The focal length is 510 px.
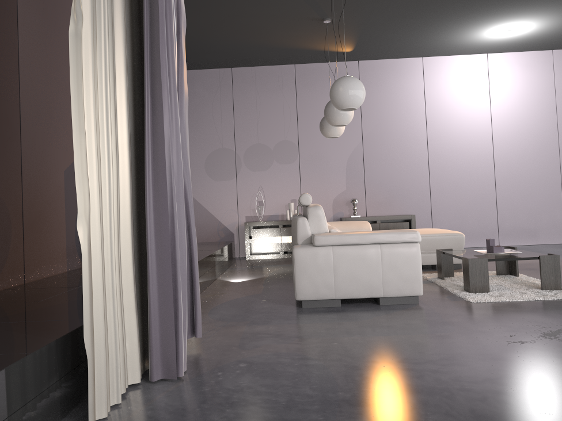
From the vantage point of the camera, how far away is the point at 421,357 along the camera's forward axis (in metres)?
2.47

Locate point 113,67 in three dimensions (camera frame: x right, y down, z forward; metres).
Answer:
(-0.71, -0.60, 2.12)

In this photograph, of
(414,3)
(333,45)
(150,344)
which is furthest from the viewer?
(333,45)

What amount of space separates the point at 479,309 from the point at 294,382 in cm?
182

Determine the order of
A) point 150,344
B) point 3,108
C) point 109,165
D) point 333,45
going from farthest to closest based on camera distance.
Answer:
point 333,45
point 3,108
point 150,344
point 109,165

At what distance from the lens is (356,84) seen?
4.22 meters

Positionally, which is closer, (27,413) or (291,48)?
(27,413)

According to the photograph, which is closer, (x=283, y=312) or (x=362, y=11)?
(x=283, y=312)

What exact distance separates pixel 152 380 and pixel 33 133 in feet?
7.68

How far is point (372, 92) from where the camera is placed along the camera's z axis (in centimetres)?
793

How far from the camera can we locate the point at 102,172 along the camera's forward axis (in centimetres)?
199

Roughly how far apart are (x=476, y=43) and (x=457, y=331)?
18.8 feet

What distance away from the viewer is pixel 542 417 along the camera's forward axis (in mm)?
1749

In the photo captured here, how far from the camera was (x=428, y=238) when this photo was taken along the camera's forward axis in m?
5.51

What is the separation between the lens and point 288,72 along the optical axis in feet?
26.1

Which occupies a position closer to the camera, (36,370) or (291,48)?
(36,370)

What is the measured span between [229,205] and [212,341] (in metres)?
5.14

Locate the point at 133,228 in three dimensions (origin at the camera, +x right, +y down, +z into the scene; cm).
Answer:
(-66, 8, 229)

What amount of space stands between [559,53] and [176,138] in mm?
7547

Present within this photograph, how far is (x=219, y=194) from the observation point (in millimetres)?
8000

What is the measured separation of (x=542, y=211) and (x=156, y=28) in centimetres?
732

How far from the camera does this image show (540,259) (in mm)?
3989

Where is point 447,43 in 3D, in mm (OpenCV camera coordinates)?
(2396, -2405, 7261)
